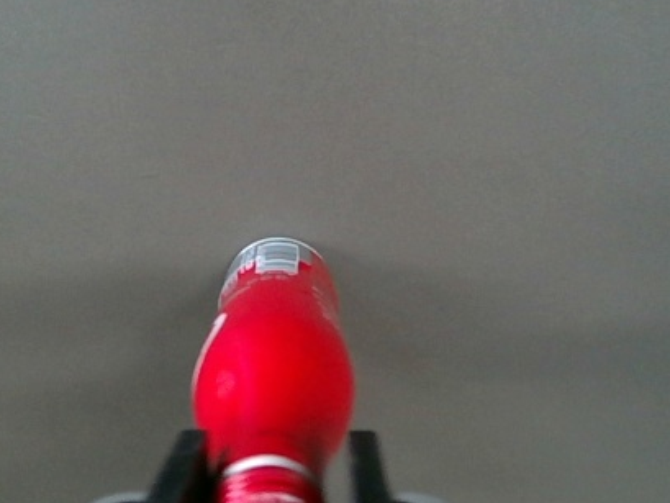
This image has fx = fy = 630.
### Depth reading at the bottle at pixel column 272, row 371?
about 0.159 m

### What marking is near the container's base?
There is a pale, barcode-like rectangular label near its base.

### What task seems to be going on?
Grasping or placing a bottle

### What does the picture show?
A shiny red bottle is held between dark gripper fingers against a plain grey surface.

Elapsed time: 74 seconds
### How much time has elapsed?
74 seconds have elapsed.

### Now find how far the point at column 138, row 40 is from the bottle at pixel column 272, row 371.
about 0.182 m

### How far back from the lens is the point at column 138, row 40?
about 0.273 m

